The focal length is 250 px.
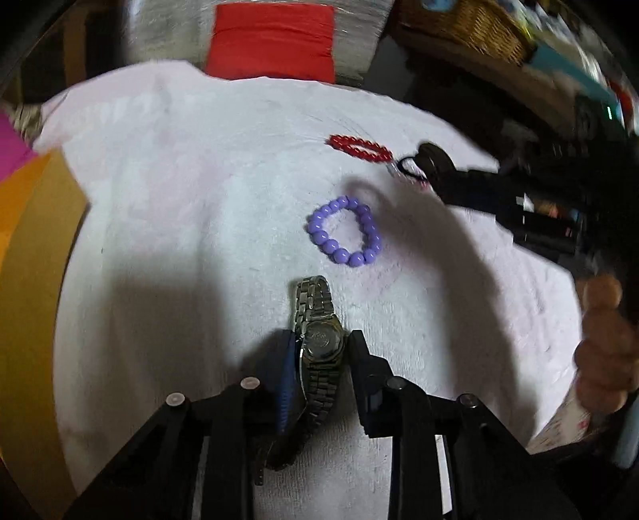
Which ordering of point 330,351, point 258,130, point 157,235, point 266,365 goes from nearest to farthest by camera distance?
point 266,365, point 330,351, point 157,235, point 258,130

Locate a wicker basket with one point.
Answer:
(467, 28)

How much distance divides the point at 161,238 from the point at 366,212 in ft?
0.483

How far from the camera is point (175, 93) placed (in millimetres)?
284

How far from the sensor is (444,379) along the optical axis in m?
0.125

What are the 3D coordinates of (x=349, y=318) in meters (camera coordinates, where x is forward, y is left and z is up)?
(0.134, -0.017, -0.024)

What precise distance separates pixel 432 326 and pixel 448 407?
8.0 centimetres

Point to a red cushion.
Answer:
(274, 40)

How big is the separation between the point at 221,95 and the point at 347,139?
9.97 inches

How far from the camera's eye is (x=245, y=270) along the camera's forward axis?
138 millimetres

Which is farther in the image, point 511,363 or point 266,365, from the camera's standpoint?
point 511,363

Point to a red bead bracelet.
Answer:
[361,147]

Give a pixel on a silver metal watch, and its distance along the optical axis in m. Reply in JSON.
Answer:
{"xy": [318, 343], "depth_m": 0.115}

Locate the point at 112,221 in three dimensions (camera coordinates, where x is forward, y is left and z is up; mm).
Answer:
(138, 162, 42)

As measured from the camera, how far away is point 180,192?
16.2 cm

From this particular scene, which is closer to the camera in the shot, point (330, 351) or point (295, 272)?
point (330, 351)

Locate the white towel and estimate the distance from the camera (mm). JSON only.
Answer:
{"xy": [191, 223], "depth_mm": 148}

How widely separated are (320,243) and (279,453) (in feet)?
0.402

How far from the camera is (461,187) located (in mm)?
126

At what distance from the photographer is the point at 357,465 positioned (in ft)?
0.309

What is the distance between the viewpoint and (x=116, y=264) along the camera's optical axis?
122 millimetres

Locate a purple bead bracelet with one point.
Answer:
[345, 231]

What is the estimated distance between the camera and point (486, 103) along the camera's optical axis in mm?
572
